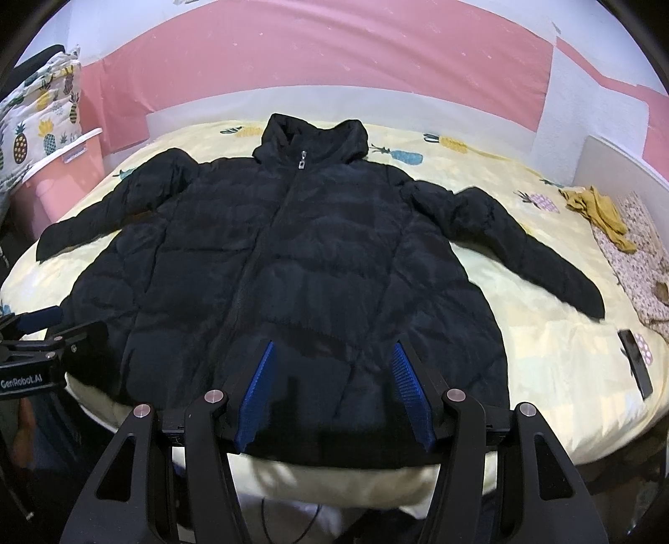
Query: I'm checking: the pineapple-print yellow bedspread near x=543, y=334 further than 10cm from the camera?
Result: Yes.
Query: Locate the black quilted puffer jacket with one point.
Result: x=292, y=268
